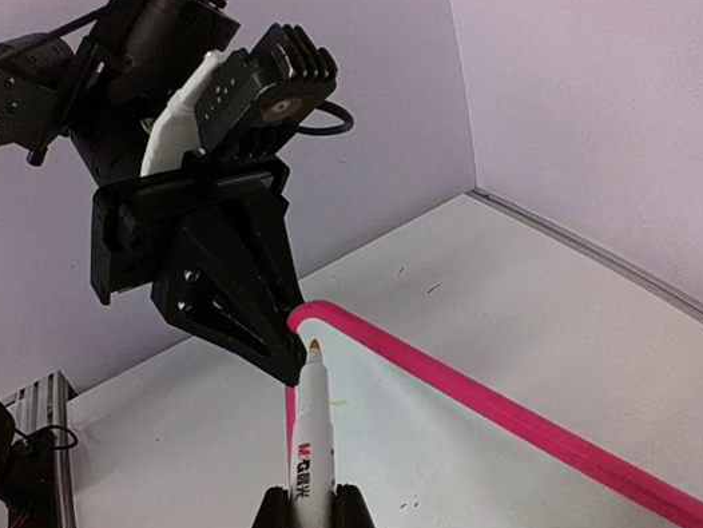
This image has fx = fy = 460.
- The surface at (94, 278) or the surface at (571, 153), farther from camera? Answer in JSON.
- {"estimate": "surface at (571, 153)"}
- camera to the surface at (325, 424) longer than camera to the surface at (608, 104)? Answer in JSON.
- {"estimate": false}
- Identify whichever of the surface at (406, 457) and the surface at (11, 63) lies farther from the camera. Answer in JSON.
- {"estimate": "surface at (11, 63)"}
